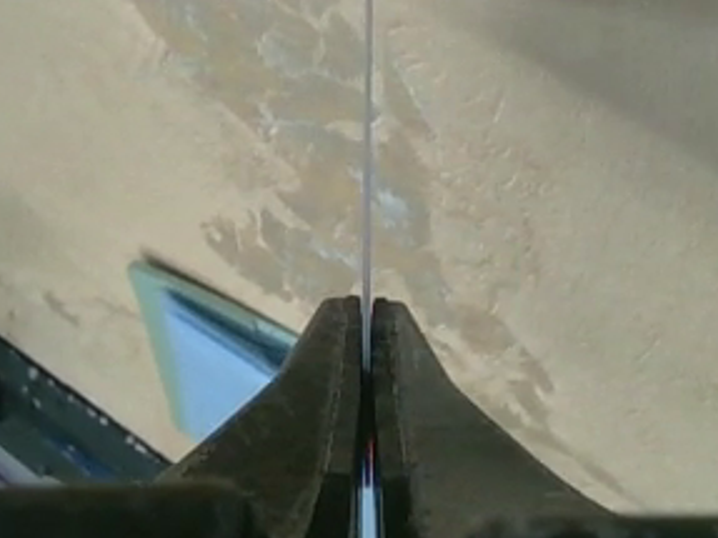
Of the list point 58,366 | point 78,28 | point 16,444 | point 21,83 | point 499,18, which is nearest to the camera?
point 499,18

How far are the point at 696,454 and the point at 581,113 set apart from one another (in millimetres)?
95

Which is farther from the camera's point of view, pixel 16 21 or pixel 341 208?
pixel 16 21

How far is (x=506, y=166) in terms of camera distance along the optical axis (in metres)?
0.222

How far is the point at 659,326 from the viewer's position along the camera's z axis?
0.224m

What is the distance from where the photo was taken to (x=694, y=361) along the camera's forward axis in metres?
0.224

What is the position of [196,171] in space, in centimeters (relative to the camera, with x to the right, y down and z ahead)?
(-5.0, -3.0, 30.4)

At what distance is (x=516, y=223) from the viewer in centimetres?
23.2

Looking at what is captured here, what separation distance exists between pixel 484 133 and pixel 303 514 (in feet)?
0.523

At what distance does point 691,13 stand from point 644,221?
1.99 inches

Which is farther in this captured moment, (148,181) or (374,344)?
(148,181)

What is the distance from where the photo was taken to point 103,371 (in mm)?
459

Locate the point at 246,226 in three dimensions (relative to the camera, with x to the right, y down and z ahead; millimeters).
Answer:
(-35, -13, 305)

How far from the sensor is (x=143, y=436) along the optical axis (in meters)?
0.478

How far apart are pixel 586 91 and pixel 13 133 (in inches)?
9.63

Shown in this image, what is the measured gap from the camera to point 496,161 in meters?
0.223

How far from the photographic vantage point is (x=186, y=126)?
0.959 feet

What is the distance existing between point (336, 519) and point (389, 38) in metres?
0.164

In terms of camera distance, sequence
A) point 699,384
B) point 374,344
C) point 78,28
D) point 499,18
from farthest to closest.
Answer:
point 78,28 → point 699,384 → point 499,18 → point 374,344

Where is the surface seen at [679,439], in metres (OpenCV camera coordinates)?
(0.079, 0.042, 0.243)

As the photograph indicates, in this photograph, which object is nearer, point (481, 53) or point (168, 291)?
point (481, 53)

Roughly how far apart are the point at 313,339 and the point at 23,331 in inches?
16.01

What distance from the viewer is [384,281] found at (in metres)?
0.279
